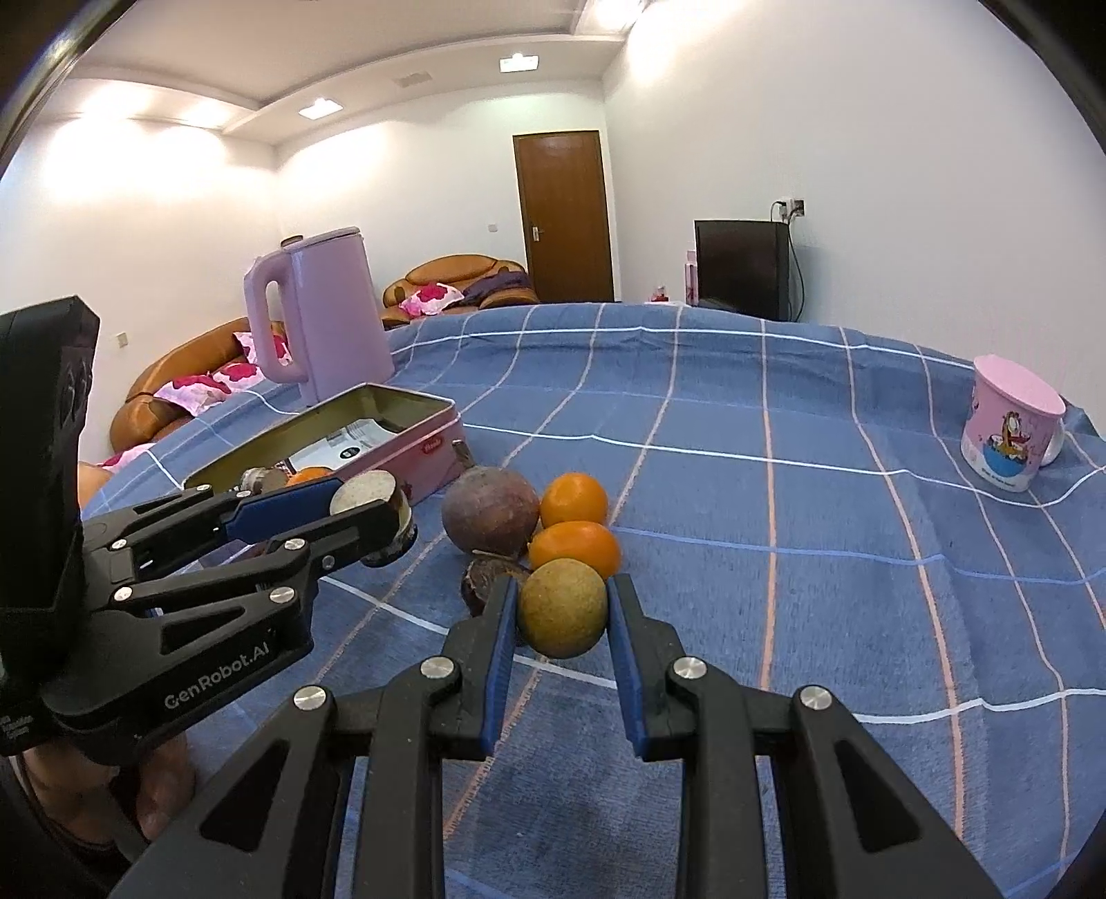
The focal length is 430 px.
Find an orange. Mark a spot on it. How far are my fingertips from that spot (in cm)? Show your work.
Where the fingertips would meet: pixel (561, 593), depth ≈ 12.9 cm
Orange: pixel (585, 541), depth ≈ 18.2 cm
Forward = object depth − fingertip depth = 18.2 − 12.9 = 5.3 cm
Right of the fingertips ≈ 1.1 cm
Down from the fingertips ≈ -0.8 cm
Total distance = √(forward² + right² + down²) = √(5.3² + 1.1² + (-0.8)²) = 5.5 cm
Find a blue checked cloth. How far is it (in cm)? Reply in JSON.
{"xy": [804, 516], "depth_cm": 21.5}
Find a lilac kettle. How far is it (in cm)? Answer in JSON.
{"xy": [328, 298], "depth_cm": 42.8}
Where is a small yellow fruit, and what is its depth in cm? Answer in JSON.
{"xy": [562, 600], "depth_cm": 10.9}
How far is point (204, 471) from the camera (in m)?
0.257
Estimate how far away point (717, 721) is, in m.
0.060
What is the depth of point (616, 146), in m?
3.158
